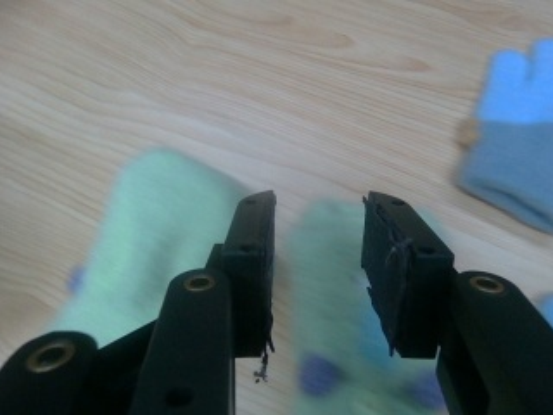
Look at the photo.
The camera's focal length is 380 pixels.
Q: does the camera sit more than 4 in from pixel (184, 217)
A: Yes.
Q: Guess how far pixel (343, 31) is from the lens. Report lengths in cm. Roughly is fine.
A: 24 cm.
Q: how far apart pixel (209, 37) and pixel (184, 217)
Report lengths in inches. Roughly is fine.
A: 5 in.
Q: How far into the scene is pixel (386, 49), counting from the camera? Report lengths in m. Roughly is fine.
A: 0.23 m.
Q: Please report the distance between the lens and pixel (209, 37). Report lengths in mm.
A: 241 mm.
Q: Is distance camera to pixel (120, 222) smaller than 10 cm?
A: No.
